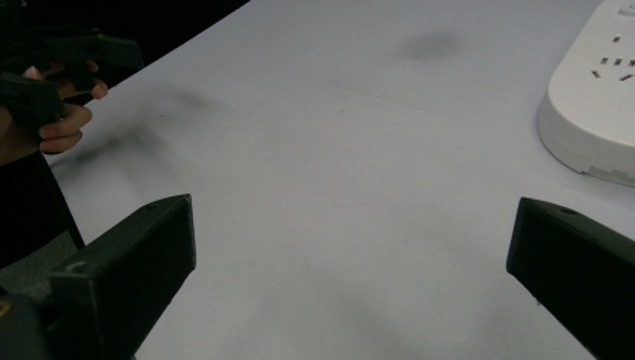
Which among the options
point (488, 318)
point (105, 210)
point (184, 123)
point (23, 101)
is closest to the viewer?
point (488, 318)

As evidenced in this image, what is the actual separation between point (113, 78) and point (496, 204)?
1.922 ft

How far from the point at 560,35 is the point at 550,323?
0.238 m

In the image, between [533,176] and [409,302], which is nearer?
[409,302]

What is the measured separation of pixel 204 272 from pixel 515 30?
325 mm

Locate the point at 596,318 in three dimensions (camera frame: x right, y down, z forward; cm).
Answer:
(5.9, 2.9, 6.8)

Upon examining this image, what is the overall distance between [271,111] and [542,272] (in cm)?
27.6

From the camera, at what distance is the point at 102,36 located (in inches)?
11.86

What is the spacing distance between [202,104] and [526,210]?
1.183 feet

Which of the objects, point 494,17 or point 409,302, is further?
point 494,17

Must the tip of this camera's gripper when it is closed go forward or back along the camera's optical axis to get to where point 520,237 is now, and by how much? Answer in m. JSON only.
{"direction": "back", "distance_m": 0.023}

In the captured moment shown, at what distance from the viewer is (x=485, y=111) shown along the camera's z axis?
0.766ft

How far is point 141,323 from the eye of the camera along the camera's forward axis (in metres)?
0.066

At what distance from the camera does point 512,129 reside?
21.6 cm

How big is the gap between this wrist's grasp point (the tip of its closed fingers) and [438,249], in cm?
9.3

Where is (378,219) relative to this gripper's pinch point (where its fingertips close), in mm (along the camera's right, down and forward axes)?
(30, 16, 91)

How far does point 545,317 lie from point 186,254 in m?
0.154

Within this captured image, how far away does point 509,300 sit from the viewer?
15.2cm

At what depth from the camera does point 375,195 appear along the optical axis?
216 mm

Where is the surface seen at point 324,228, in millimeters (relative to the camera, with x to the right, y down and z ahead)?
(5, 31, 212)

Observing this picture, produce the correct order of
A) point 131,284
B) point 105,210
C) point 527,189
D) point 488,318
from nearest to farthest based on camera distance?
1. point 131,284
2. point 488,318
3. point 527,189
4. point 105,210

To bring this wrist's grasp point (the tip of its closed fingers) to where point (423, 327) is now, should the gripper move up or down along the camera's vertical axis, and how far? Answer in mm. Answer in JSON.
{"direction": "down", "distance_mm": 63}

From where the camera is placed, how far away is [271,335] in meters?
0.177

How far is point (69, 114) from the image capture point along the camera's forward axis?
1.060ft

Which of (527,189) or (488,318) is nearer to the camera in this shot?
(488,318)

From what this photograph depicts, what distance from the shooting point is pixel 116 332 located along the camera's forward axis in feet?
0.193

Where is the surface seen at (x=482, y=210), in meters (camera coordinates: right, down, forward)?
(0.095, 0.017, 0.185)
